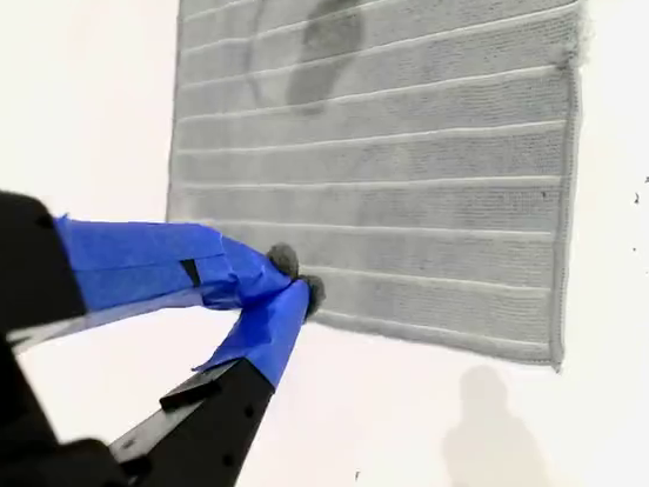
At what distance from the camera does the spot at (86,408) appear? Measured from the camera, the spot at (86,408) is 43.0 cm away.
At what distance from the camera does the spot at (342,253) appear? Measured from the camera, the spot at (342,253) is 29.8 cm away.
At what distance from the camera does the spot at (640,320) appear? Measured from the camera, the spot at (640,320) is 20.8 cm away.
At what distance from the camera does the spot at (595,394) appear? Measured from the camera, the spot at (595,394) is 21.6 cm away.
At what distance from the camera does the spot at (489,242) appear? Measured from the camera, the spot at (489,242) is 24.7 cm away.
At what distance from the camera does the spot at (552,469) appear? Measured from the camera, the spot at (552,469) is 22.4 cm away.
